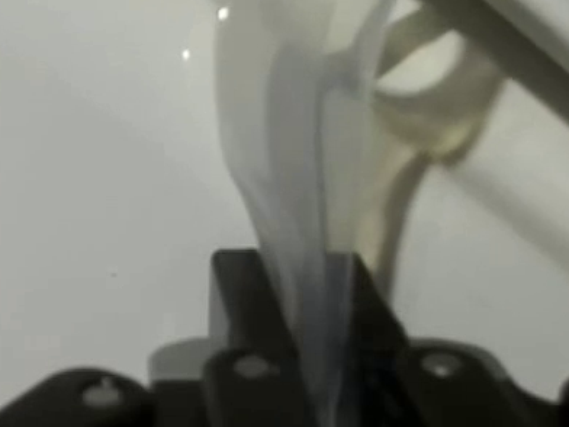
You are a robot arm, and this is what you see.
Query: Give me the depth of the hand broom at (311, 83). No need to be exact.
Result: 16 centimeters
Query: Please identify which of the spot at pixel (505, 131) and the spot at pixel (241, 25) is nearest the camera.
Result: The spot at pixel (241, 25)
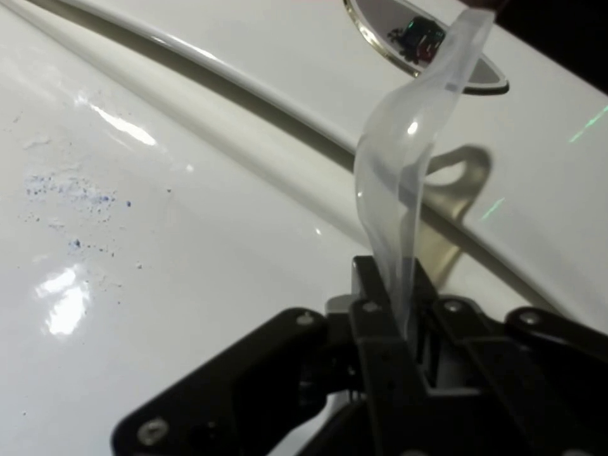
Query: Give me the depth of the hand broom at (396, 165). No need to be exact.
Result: 16 centimeters
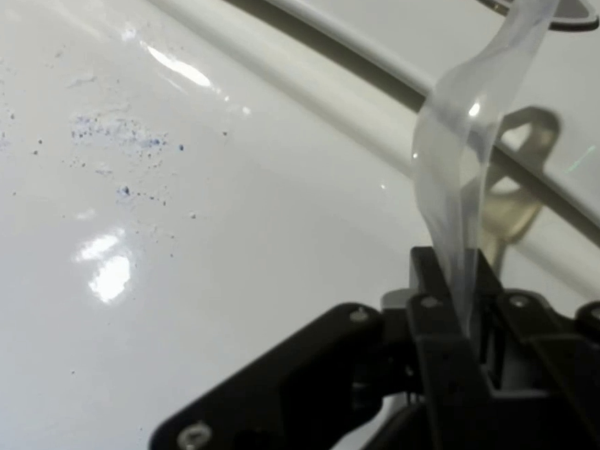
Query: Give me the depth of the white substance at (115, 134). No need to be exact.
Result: 21 centimeters
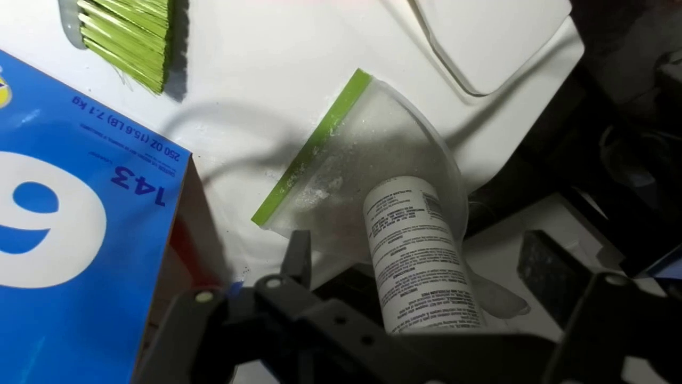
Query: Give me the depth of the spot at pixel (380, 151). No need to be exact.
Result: 37 centimeters
